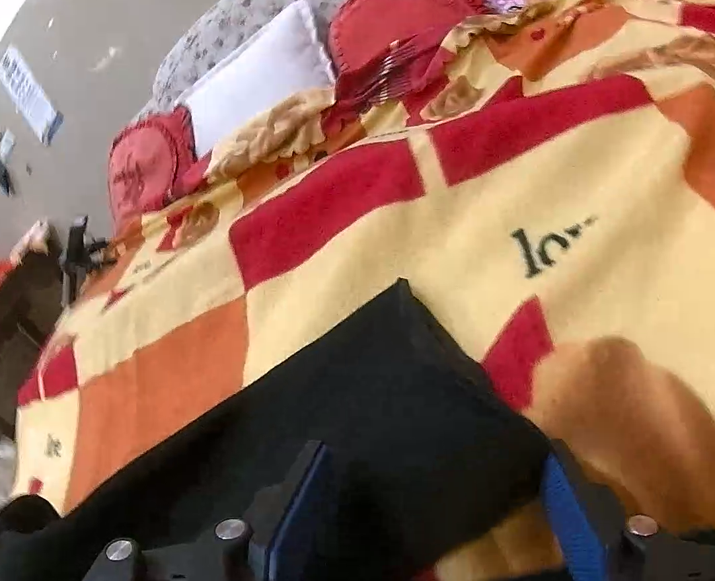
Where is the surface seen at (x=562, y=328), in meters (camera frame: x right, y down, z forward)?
(0.069, 0.012, 0.126)

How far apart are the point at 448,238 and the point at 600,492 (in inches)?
5.37

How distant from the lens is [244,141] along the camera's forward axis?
2.239 ft

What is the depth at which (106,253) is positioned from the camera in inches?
33.44

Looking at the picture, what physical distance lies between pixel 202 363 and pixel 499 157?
204 mm

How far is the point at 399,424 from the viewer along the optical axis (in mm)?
132

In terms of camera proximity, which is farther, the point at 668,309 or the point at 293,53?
the point at 293,53

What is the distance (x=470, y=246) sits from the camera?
0.591 ft

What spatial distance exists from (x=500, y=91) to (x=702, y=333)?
1.198ft

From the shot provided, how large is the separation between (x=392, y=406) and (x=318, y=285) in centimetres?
8.9

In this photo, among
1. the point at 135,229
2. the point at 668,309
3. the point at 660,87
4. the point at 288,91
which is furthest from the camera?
the point at 135,229

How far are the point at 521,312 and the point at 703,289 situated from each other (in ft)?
0.228

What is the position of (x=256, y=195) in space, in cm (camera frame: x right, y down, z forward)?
(-18.9, -17.6, 72.4)

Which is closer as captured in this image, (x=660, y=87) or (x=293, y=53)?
(x=660, y=87)

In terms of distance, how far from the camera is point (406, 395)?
0.455 ft

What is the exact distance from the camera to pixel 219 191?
28.86 inches

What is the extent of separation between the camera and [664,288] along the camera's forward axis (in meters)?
0.115

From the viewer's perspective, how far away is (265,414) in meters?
0.167

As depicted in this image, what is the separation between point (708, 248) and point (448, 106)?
50.6 centimetres

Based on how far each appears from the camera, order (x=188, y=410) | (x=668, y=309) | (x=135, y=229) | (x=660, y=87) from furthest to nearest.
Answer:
(x=135, y=229), (x=188, y=410), (x=660, y=87), (x=668, y=309)

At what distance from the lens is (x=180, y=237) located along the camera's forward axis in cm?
72.7

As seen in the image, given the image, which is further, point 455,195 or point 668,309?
point 455,195

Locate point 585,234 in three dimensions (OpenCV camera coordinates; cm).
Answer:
(8.9, -2.5, 14.3)
